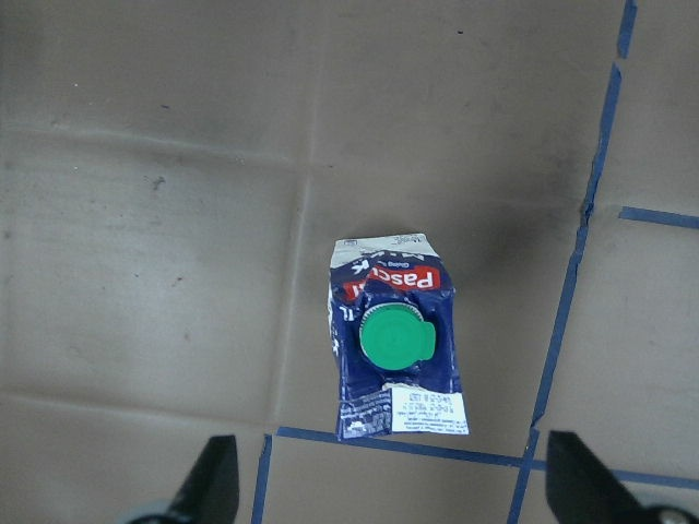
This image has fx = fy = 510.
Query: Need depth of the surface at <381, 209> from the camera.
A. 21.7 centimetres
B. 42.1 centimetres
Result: B. 42.1 centimetres
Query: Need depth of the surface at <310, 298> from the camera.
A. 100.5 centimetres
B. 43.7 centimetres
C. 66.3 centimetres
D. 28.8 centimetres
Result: B. 43.7 centimetres
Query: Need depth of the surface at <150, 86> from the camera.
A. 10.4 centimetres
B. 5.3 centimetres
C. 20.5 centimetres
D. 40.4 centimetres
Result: D. 40.4 centimetres
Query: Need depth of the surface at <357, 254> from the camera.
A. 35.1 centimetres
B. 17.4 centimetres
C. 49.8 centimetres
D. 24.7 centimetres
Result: A. 35.1 centimetres
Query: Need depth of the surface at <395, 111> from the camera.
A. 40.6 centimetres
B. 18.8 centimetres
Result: A. 40.6 centimetres
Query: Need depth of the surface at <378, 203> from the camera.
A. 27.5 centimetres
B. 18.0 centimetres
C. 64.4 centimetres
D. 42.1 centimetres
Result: D. 42.1 centimetres
